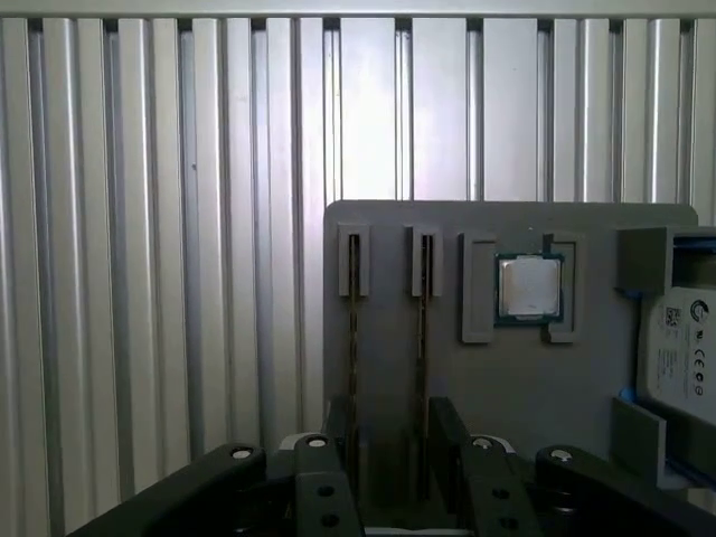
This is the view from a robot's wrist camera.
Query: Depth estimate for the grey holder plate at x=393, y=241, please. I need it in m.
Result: 0.234 metres.
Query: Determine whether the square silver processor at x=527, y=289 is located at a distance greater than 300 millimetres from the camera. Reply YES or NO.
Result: NO.
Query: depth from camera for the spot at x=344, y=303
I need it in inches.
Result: 9.2 inches.
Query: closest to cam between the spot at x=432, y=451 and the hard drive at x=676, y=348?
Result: The spot at x=432, y=451.
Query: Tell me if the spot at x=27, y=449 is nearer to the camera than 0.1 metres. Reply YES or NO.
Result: NO.
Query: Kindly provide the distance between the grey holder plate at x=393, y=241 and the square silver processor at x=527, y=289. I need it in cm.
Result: 7.3 centimetres.
